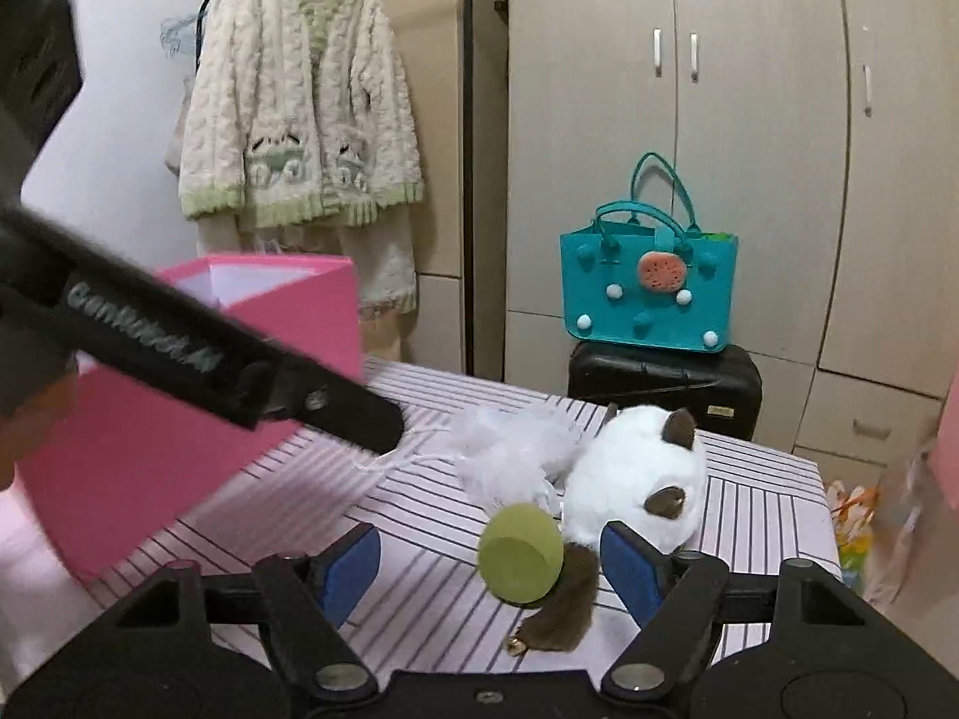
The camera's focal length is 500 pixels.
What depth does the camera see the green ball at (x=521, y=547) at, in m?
Approximately 0.217 meters
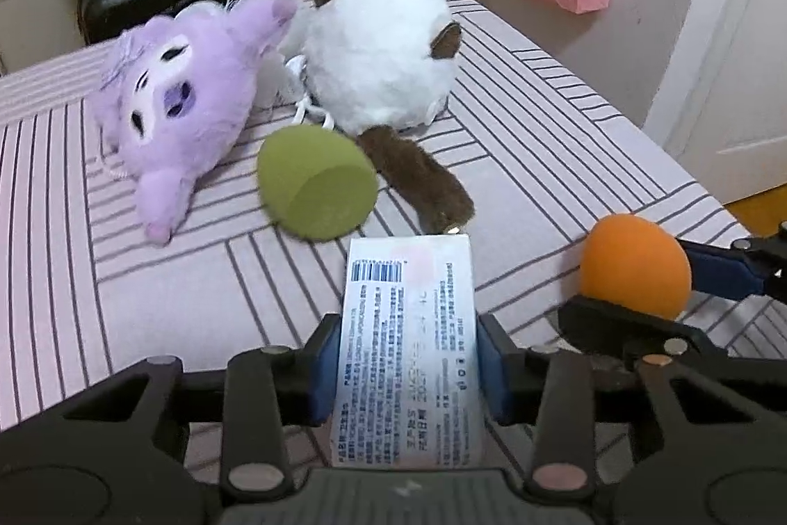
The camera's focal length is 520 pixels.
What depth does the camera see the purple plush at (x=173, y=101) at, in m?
Approximately 0.192 meters
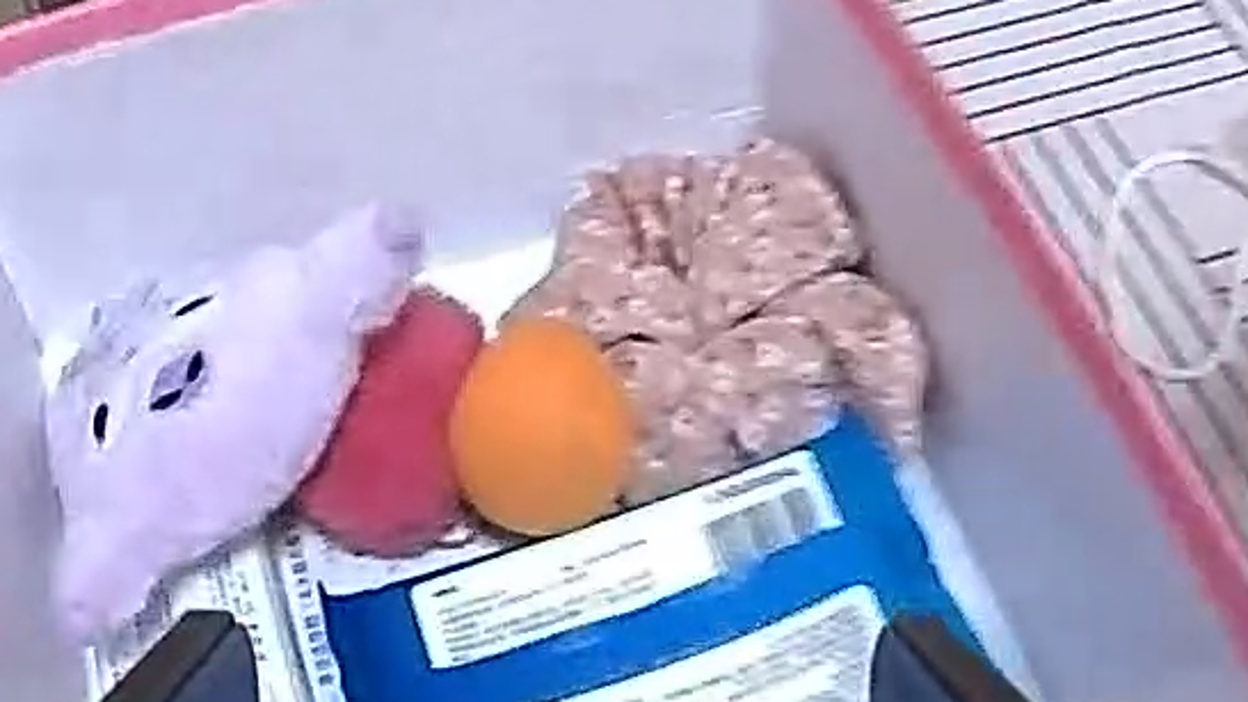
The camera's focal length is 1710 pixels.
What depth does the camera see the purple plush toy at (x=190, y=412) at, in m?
Approximately 0.337 meters
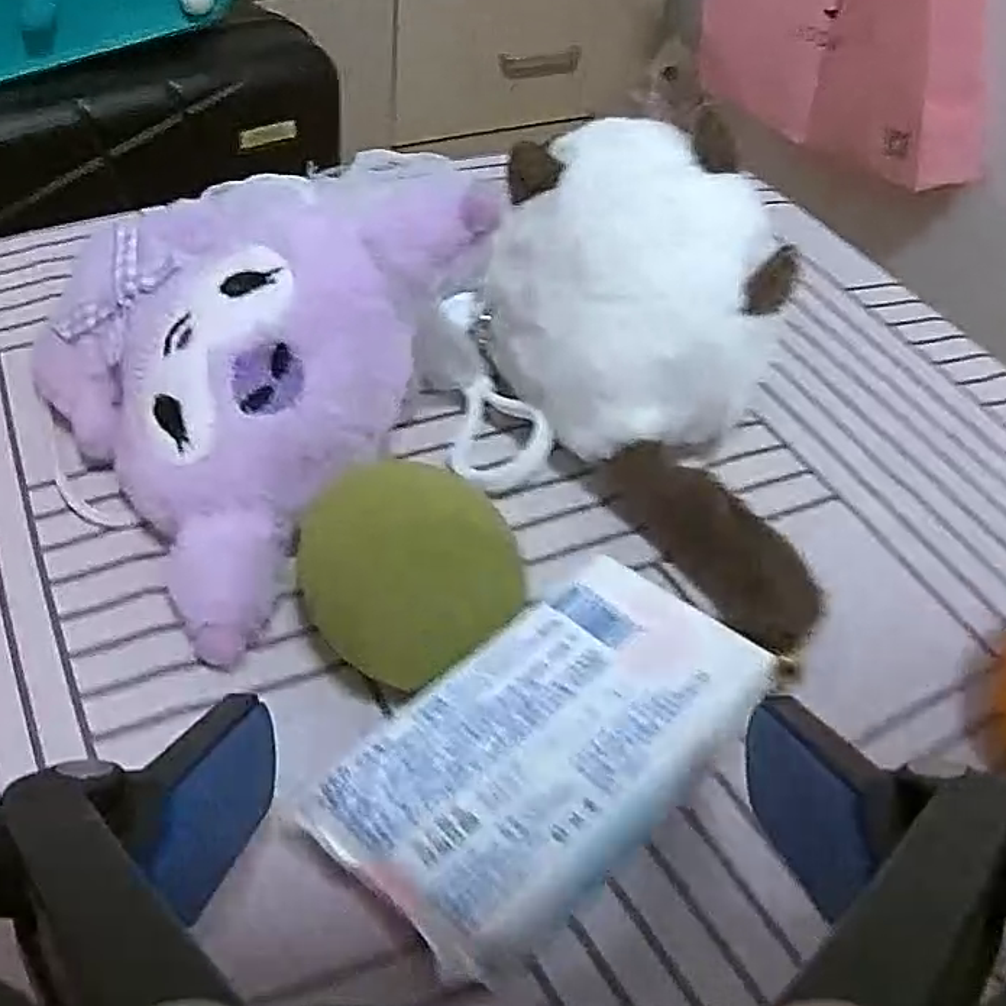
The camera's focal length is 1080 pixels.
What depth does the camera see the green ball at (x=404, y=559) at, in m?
Approximately 0.191 meters
